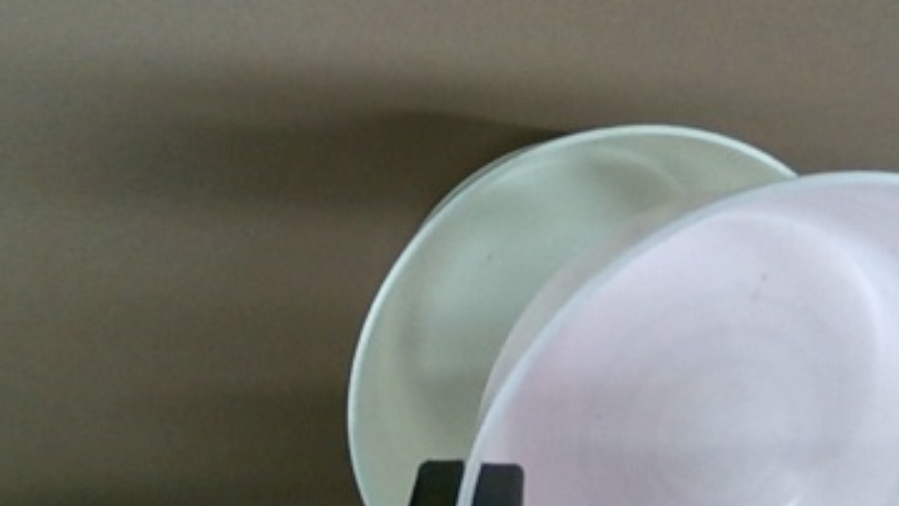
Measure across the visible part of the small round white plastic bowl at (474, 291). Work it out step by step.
Physical size ≈ 10.6 cm
Opposite edges: (349, 436), (682, 129)
Size in pixels = √((682 - 349)² + (436 - 129)²) = 453 px
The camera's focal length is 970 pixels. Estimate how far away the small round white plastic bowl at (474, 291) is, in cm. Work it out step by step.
Distance = focal length × physical size / size in pixels = 970 × 10.6 / 453 = 22.7 cm
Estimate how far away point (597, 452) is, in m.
0.20
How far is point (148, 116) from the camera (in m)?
0.21
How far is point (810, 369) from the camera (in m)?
0.20
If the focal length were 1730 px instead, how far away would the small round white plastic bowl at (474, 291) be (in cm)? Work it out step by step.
Distance = focal length × physical size / size in pixels = 1730 × 10.6 / 453 = 40.5 cm
